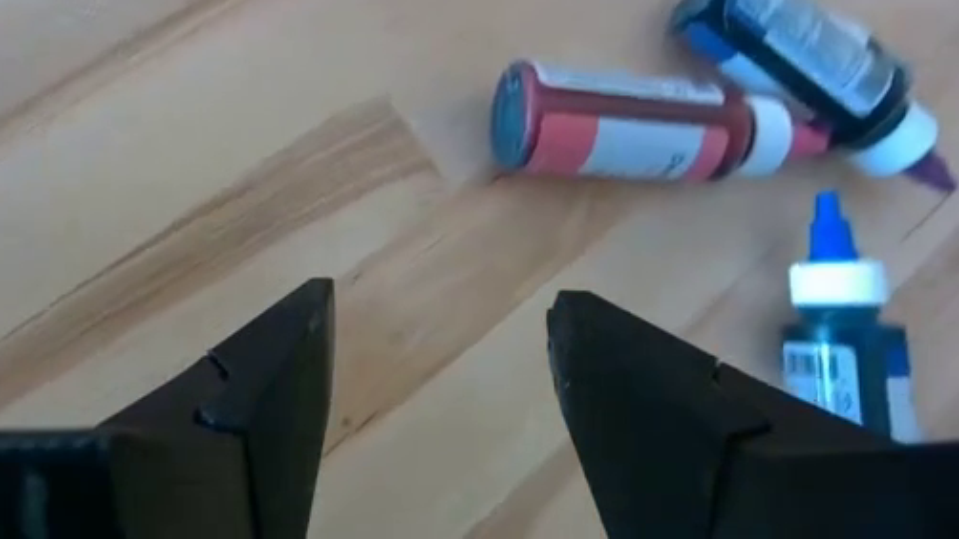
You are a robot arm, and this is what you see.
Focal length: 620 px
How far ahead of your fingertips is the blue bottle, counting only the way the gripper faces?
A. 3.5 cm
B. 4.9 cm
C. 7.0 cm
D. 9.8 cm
C. 7.0 cm
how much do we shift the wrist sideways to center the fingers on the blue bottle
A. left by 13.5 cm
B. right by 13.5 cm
B. right by 13.5 cm
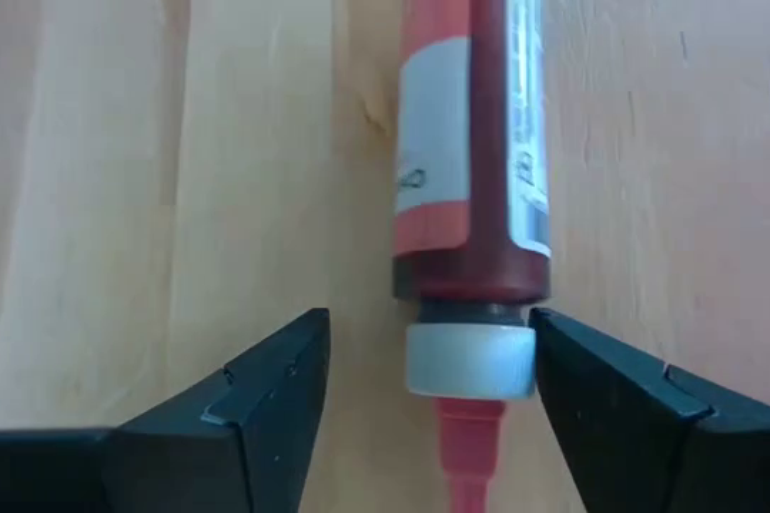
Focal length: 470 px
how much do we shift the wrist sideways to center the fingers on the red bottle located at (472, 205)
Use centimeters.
Right by 0.4 cm
